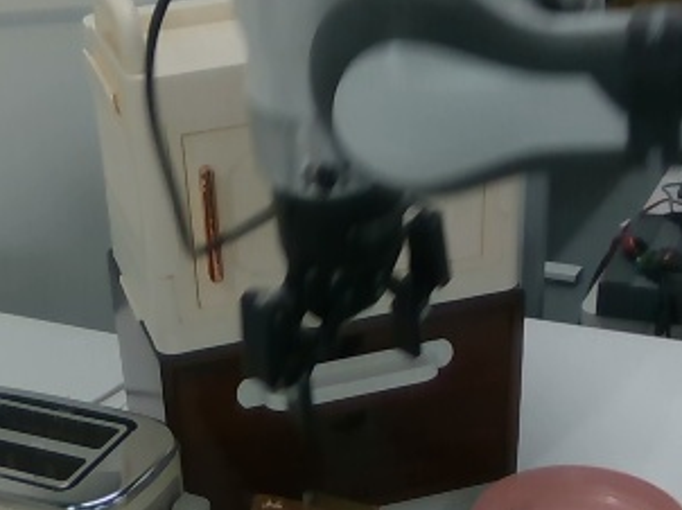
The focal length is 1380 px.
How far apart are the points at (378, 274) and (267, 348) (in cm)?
8.1
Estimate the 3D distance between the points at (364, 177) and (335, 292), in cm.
9.2
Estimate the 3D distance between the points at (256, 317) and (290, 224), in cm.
5.8
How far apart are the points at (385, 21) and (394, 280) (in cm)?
27.2
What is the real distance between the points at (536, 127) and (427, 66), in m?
0.053
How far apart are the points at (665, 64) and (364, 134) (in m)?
0.126
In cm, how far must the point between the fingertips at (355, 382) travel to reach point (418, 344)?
4.8
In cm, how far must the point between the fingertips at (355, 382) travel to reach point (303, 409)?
5.1
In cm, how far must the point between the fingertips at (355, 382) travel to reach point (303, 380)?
6.5
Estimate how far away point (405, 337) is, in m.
0.897
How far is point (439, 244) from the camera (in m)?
0.853
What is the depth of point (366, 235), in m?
0.771
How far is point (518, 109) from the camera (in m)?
0.575
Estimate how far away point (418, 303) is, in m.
0.869
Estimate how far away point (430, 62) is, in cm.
57.2
